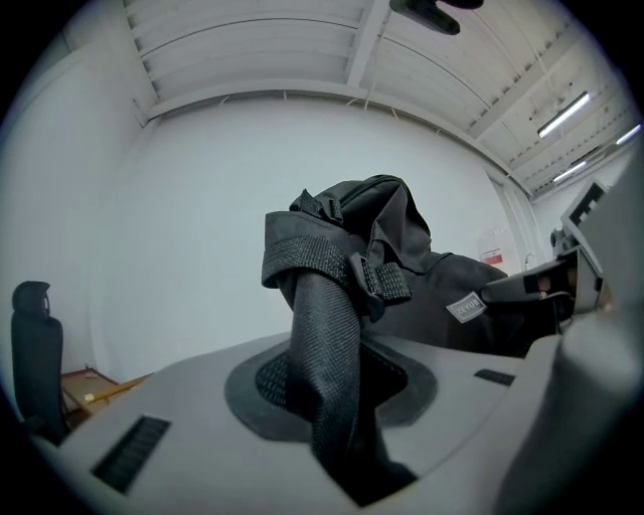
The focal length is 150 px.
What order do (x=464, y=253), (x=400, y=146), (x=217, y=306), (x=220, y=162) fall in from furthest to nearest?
(x=400, y=146) > (x=464, y=253) > (x=220, y=162) > (x=217, y=306)

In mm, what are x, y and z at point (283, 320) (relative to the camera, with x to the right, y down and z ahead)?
(-165, 255, 566)

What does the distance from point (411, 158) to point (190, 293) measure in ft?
5.435

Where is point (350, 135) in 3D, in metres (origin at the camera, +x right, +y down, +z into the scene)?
(0.191, -0.892, 0.934)

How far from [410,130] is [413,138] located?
0.164m

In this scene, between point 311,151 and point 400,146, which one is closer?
point 311,151

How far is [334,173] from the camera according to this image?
80.1 cm

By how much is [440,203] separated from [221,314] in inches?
57.87

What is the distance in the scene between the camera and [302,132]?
0.855 m

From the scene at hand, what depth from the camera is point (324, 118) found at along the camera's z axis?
37.32 inches

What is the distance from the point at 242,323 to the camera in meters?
0.530

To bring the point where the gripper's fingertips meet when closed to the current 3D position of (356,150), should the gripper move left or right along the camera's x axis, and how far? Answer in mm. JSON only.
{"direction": "right", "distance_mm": 208}

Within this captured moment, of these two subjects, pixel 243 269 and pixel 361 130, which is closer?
pixel 243 269

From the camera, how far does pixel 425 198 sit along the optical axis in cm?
90.1

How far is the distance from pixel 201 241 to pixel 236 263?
0.676 feet

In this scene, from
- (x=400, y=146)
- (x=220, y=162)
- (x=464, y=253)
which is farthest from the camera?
(x=400, y=146)

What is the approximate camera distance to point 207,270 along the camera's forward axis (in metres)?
0.550

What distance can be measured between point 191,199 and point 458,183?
6.807 feet

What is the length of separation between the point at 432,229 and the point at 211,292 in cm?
122.3

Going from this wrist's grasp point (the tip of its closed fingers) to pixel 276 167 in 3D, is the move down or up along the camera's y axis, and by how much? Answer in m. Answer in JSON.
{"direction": "up", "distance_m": 0.540}

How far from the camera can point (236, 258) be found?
59.0 cm

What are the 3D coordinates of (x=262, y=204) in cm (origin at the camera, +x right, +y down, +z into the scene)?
(-29.7, -24.6, 67.1)

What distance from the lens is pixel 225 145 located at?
2.368ft

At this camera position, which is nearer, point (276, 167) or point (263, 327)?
point (263, 327)

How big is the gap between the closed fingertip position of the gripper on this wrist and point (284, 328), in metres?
0.535

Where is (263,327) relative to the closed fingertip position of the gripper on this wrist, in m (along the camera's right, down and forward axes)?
(-0.251, 0.228, 0.434)

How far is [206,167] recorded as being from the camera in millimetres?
662
